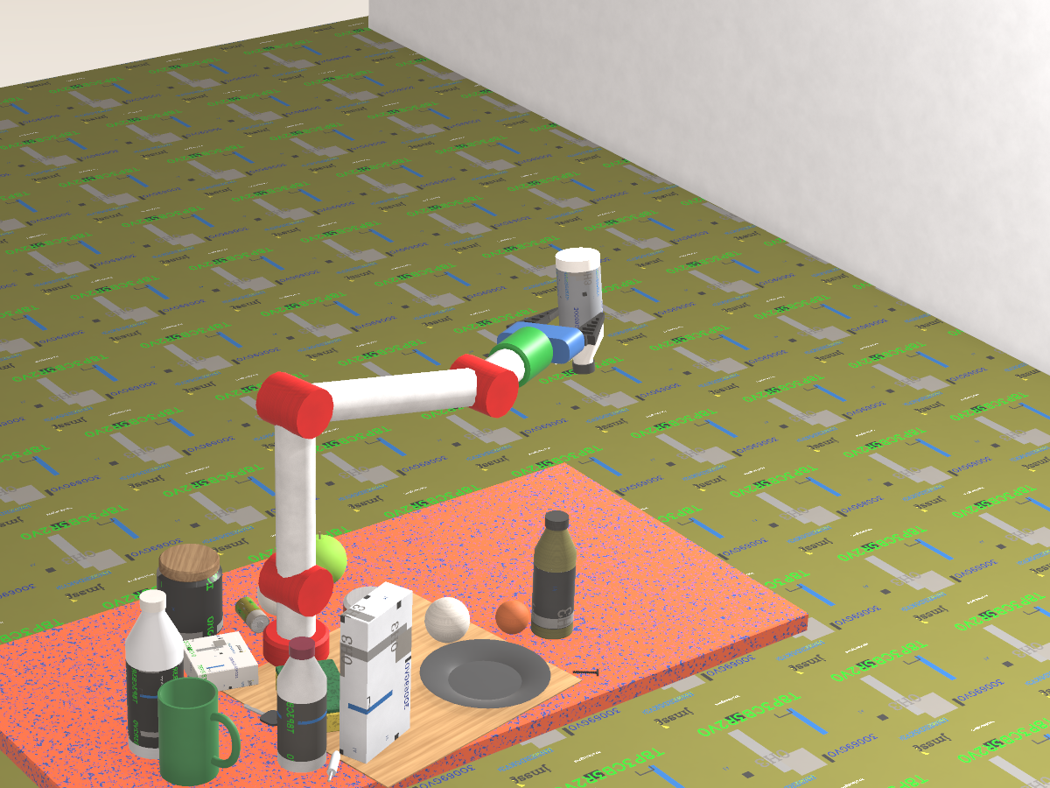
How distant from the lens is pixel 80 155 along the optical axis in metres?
7.393

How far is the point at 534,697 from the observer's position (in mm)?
3249

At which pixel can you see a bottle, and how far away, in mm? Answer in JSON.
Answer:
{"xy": [150, 671], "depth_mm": 3077}

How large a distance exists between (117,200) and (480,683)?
403.9 cm

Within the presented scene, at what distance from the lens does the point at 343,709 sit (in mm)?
3119

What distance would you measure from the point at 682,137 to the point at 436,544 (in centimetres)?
381.4

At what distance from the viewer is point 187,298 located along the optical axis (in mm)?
6559

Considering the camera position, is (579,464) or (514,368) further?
(579,464)

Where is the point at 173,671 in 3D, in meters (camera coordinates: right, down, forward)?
(-0.401, 0.316, 3.089)

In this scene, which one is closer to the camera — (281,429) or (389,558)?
(281,429)

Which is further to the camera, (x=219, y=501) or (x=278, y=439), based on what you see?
(x=219, y=501)

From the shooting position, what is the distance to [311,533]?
3254 millimetres

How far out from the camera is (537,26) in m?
7.720

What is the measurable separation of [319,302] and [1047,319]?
1.735 m

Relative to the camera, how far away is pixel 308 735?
309.4 centimetres

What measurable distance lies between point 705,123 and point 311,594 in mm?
4095

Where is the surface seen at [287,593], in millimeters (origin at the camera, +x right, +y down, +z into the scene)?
(-287, 240, 3267)

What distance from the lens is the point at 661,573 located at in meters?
3.563
